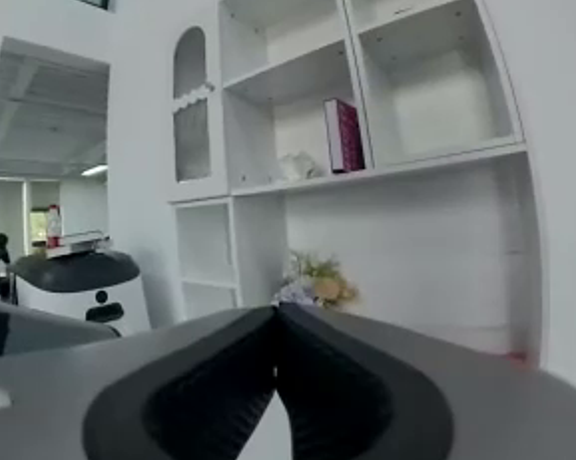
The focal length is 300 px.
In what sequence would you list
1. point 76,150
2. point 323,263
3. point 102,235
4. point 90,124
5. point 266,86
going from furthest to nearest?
point 76,150, point 90,124, point 102,235, point 323,263, point 266,86

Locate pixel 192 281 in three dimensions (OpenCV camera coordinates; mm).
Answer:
(-291, 165, 919)

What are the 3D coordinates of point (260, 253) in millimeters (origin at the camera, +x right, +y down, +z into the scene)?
(-82, 72, 902)

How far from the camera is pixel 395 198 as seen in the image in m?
0.794

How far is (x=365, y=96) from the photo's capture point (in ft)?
1.870

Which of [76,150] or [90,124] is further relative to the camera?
[76,150]

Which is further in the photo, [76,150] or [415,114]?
[76,150]

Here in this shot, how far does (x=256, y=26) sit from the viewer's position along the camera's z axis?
0.900 meters

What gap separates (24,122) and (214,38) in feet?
11.094

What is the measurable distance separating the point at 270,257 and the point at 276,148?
1.185 feet

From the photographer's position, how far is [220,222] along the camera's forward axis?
3.661ft

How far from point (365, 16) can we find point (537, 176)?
1.799 feet

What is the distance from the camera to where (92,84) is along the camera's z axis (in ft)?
7.024

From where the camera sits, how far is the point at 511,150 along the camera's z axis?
0.436 m

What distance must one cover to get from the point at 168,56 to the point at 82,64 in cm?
135.8

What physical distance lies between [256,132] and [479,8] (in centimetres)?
68.4

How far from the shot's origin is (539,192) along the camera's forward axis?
1.393 feet

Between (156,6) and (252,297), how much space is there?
1647 mm

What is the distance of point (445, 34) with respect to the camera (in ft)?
1.829

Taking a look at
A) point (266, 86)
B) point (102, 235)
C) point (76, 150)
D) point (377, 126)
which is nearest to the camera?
point (377, 126)

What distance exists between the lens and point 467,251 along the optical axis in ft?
2.325

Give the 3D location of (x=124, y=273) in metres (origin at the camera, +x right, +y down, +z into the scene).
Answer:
(-0.680, 0.205, 1.198)

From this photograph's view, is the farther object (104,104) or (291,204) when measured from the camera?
(104,104)
